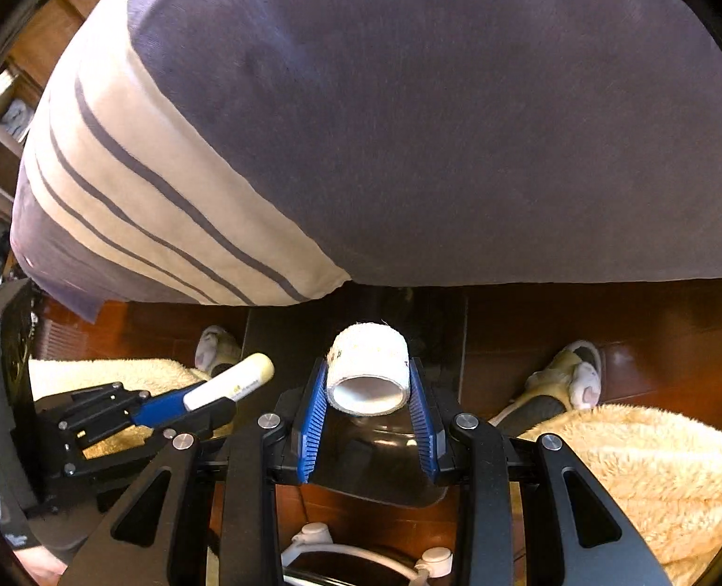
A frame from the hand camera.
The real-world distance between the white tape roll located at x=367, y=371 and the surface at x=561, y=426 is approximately 23.2cm.
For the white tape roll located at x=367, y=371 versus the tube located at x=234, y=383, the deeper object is the tube.
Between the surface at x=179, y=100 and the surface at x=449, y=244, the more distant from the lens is the surface at x=449, y=244.
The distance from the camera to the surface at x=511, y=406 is 33.3cm.
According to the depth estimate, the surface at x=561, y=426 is 20.2cm from the camera.
